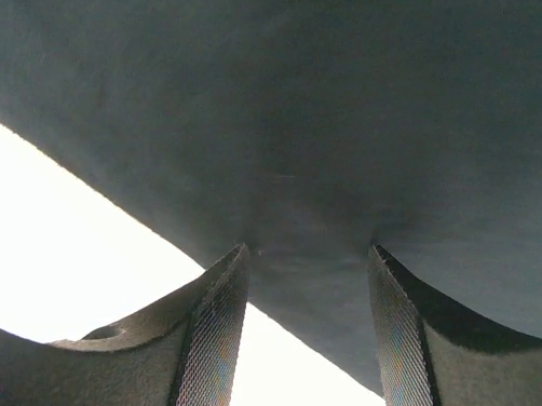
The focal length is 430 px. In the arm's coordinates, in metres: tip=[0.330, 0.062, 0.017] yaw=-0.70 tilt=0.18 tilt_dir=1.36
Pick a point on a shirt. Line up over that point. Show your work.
Shirt: at (343, 75)
Where the gripper would land: (307, 252)
Error right in the image ≈ 0.009 m
Error up in the image ≈ 0.069 m
Image right, in the arm's axes = (cos(yaw), sin(yaw)) = (cos(-0.70), sin(-0.70)) = (0.765, -0.644)
Image up, in the arm's axes = (-sin(yaw), cos(yaw)) = (0.644, 0.765)
Move = error right · image right + error up · image up = 0.009 · (0.765, -0.644) + 0.069 · (0.644, 0.765) = (0.051, 0.047) m
Goal = tip + move = (0.330, 0.062) + (0.051, 0.047) = (0.381, 0.109) m
Length of the move = √(0.051² + 0.047²) = 0.069 m
Lined up to begin with (within 0.02 m)? 0.069 ≥ 0.02, so no
